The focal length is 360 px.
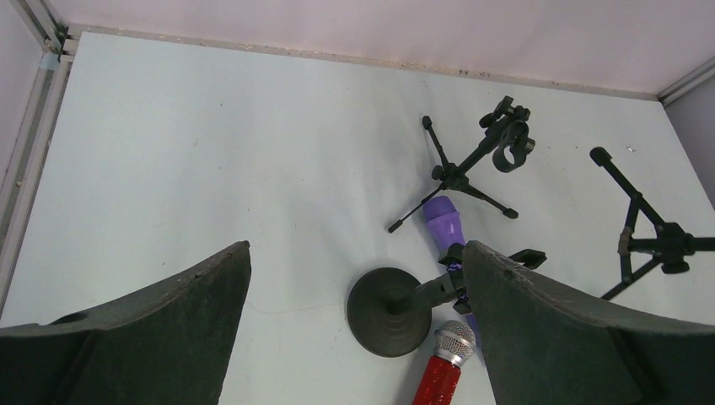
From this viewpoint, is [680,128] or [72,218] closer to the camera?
[72,218]

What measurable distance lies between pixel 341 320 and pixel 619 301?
0.44 metres

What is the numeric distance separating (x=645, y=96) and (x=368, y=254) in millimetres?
771

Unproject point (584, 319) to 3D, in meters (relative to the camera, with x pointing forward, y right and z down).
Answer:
(0.070, 0.044, 0.023)

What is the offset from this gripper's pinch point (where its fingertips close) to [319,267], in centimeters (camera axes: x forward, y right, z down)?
(31.6, -5.0, 6.3)

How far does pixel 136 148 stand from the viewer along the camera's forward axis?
0.47 m

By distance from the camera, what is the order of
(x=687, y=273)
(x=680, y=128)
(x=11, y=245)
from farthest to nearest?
(x=680, y=128) → (x=687, y=273) → (x=11, y=245)

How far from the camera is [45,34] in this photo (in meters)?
0.51

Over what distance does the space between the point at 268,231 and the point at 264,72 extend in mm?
261

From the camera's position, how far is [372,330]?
43.6cm

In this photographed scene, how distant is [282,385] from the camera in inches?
15.87

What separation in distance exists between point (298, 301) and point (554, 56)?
64.4cm

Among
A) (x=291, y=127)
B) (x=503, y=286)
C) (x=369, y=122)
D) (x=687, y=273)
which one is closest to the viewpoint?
(x=503, y=286)

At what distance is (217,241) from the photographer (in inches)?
17.55

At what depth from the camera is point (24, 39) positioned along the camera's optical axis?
0.49 meters

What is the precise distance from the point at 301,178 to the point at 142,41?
12.40 inches

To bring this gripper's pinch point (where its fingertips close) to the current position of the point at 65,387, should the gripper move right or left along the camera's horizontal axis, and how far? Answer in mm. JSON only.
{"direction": "left", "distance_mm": 45}

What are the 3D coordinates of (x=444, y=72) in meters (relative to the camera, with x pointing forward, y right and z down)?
(0.676, 0.158, -0.244)

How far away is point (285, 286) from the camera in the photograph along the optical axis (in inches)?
17.54

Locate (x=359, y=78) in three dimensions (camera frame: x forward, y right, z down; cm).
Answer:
(60.6, -0.1, -20.7)

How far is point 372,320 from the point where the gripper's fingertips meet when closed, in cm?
31.6

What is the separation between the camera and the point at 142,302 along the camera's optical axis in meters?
0.09

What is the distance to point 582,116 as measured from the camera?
71.1 centimetres

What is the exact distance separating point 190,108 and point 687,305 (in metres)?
0.84

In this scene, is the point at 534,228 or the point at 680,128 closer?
the point at 534,228

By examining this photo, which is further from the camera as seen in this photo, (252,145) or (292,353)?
(252,145)

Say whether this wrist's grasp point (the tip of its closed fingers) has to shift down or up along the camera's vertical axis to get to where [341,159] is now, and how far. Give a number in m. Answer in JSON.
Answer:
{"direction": "up", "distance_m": 0.082}
